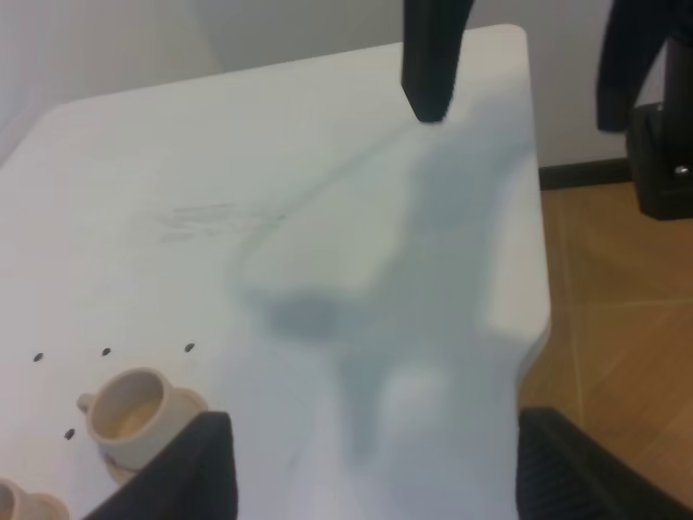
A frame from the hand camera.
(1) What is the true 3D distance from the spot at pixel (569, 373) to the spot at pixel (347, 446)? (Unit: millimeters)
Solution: 891 mm
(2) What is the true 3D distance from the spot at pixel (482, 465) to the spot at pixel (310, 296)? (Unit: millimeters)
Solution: 153 mm
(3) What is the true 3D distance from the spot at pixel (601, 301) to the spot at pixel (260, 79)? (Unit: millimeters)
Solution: 855 mm
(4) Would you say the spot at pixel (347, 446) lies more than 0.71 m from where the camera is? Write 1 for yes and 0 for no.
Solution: 0
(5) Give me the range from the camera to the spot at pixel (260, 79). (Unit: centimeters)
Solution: 60.8 cm
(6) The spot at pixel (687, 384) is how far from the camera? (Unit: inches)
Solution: 42.0 in
